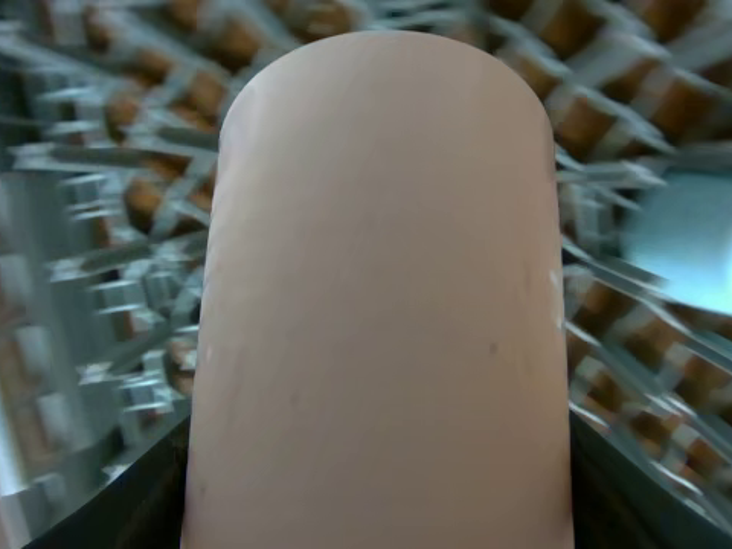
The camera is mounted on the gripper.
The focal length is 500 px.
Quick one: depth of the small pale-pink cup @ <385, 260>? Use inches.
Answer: 2.9 in.
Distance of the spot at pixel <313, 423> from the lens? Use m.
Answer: 0.070 m.
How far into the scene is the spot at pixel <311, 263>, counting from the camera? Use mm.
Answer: 76 mm.
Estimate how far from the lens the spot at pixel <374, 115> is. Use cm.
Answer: 7.9 cm.
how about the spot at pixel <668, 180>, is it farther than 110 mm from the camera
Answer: Yes.
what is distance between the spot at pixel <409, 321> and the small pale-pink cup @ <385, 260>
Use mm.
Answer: 10 mm.
